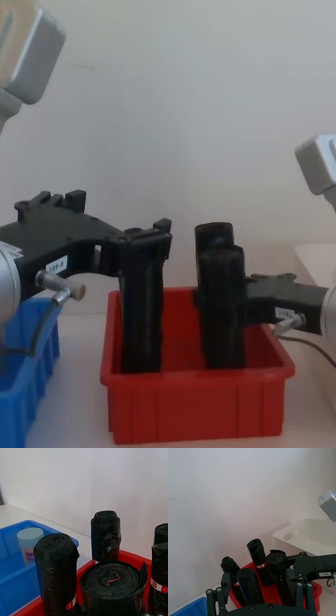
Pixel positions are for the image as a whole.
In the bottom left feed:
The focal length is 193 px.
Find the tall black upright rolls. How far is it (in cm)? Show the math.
Location: (55, 571)
Endpoints: (40, 594), (75, 588)
Size in pixels = √((75 − 40)² + (594 − 588)²) = 36 px
Actual size ≈ 3.7 cm
Depth = focal length × actual size / size in pixels = 193 × 3.7 / 36 = 19.8 cm
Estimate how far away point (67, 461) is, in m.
0.484
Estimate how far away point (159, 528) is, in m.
0.223
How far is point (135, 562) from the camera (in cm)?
33.2
